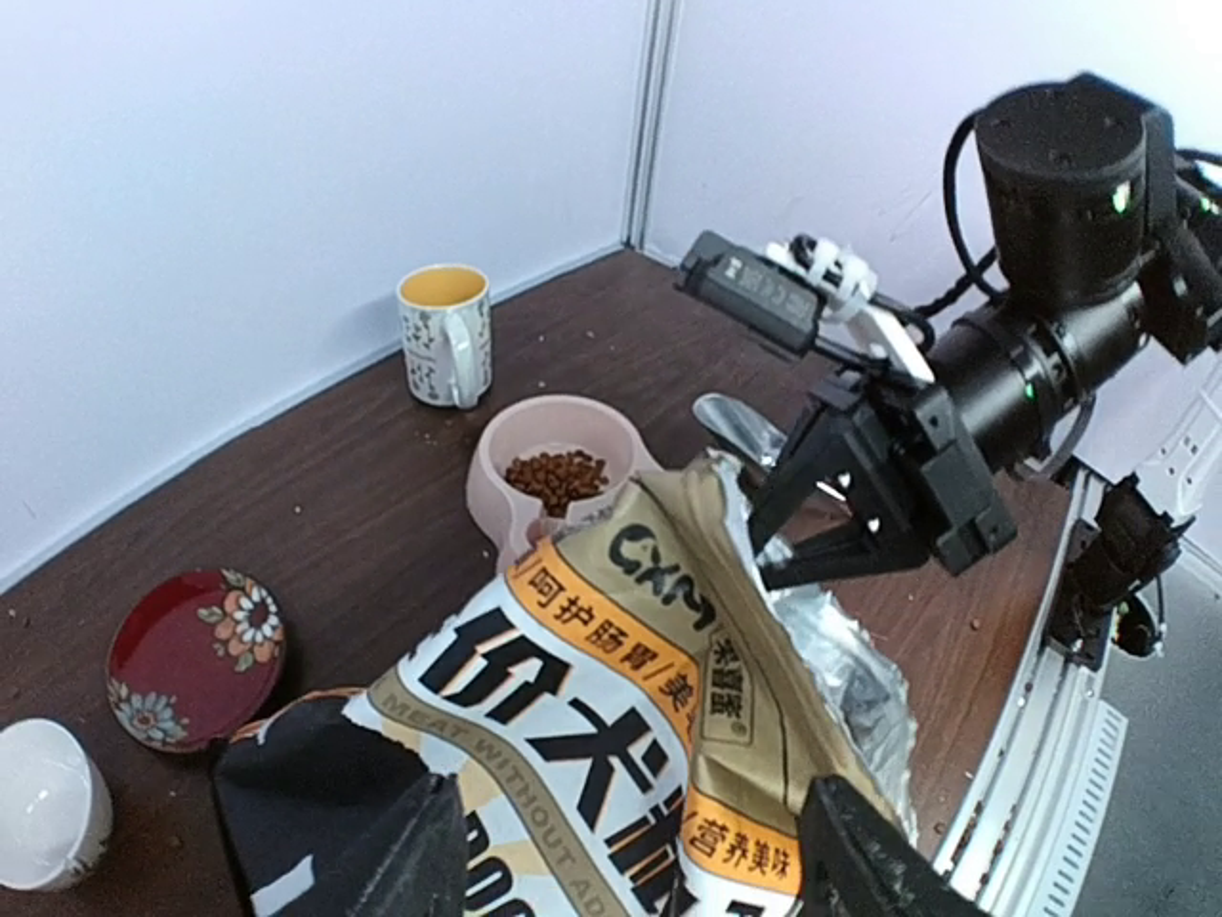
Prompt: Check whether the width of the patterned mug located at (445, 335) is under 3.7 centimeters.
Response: No.

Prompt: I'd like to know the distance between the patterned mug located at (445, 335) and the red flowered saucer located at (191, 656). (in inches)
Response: The patterned mug located at (445, 335) and the red flowered saucer located at (191, 656) sit about 13.7 inches from each other.

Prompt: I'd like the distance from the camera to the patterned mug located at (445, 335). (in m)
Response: Seen from the camera, the patterned mug located at (445, 335) lies at a depth of 0.551 meters.

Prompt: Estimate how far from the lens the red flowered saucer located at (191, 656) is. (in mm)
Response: The range from the camera to the red flowered saucer located at (191, 656) is 397 millimeters.

